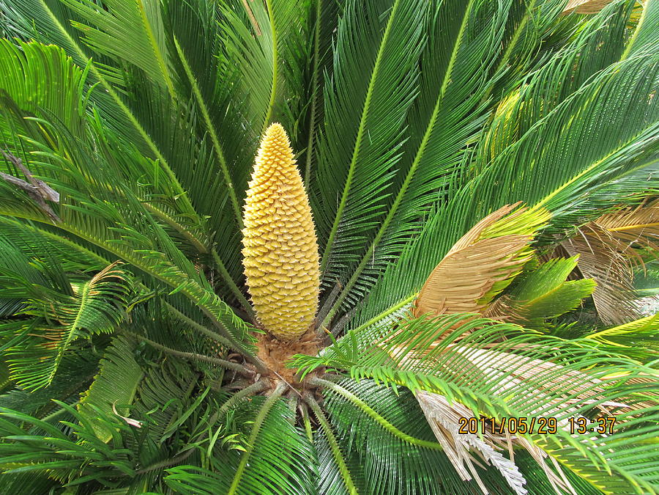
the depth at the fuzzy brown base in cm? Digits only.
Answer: 120.5
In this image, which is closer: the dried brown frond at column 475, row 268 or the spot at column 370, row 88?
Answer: dried brown frond at column 475, row 268
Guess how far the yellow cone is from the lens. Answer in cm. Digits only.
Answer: 105.6
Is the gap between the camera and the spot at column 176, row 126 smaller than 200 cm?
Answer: yep
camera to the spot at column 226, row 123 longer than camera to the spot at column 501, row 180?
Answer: yep
